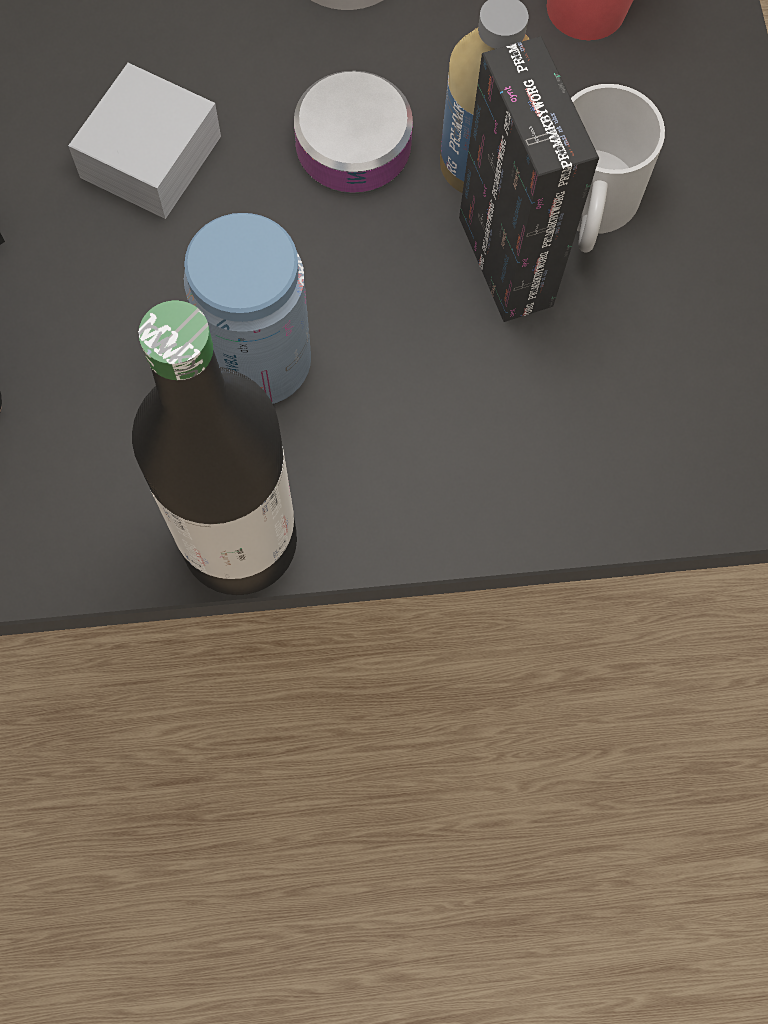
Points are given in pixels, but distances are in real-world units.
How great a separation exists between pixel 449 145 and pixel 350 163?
7.0 cm

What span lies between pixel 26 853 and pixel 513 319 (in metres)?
1.047

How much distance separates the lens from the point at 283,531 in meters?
0.743

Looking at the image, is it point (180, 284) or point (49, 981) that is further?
point (49, 981)

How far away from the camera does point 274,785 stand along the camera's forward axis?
159.6cm

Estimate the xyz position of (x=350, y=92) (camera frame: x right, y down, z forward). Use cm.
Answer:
(-2.4, -30.1, 88.7)

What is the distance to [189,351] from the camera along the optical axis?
0.528m

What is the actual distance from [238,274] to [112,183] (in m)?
0.213

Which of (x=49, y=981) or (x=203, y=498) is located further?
(x=49, y=981)

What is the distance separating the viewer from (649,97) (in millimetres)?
932

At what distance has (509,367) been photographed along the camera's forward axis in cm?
85.9

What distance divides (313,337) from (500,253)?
142 mm

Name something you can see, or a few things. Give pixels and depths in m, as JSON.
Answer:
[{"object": "bottle", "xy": [212, 457], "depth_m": 0.606}, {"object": "mug", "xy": [618, 146], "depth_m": 0.899}]

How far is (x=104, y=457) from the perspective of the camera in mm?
833

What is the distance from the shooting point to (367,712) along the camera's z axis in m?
1.628

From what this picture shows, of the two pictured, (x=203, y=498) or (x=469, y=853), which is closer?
(x=203, y=498)

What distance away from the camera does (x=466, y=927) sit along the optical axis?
1546mm

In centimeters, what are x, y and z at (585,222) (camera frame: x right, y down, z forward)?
(14.2, -20.4, 87.1)
